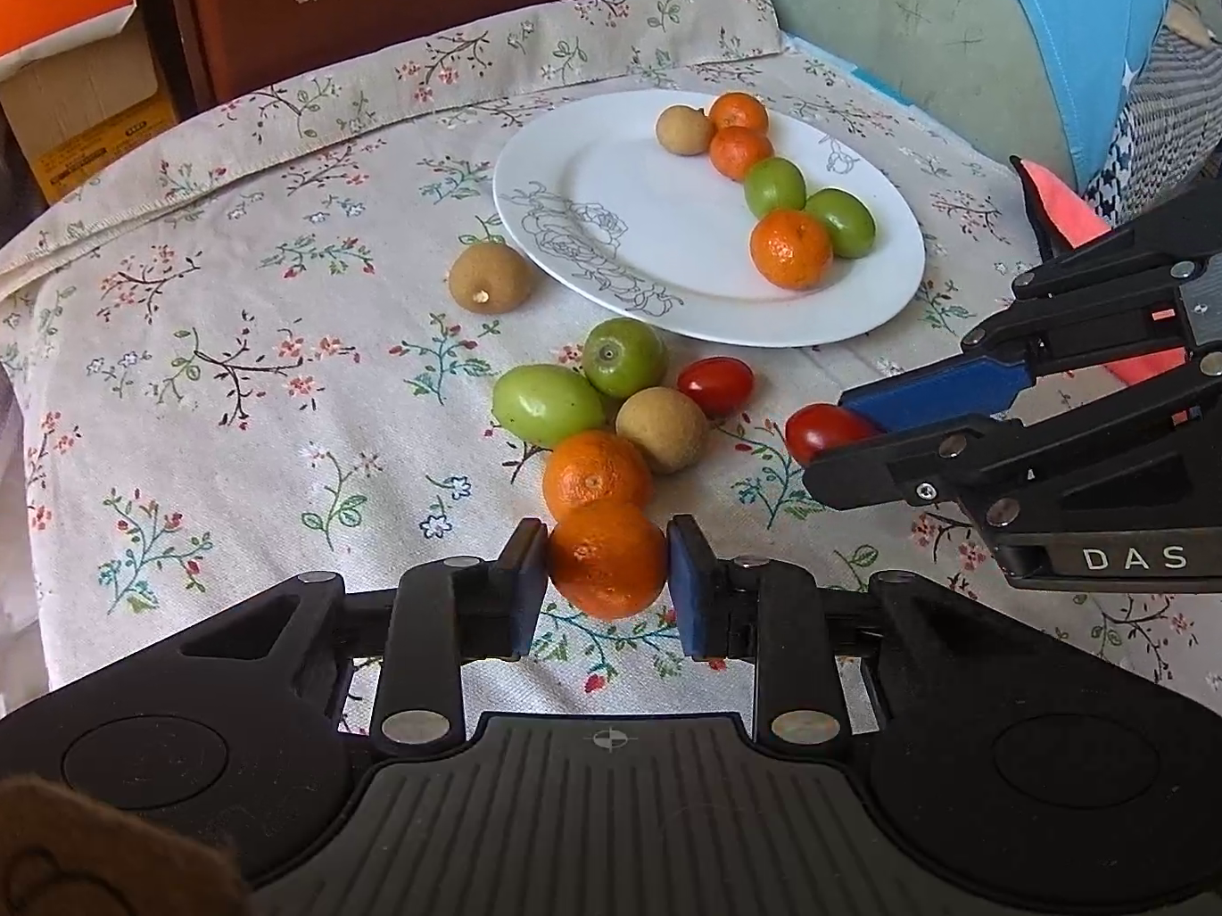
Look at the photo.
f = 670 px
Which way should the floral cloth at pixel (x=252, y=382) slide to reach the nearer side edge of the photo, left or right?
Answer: Left.
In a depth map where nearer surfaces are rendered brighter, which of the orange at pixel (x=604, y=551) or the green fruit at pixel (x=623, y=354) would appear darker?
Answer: The green fruit.
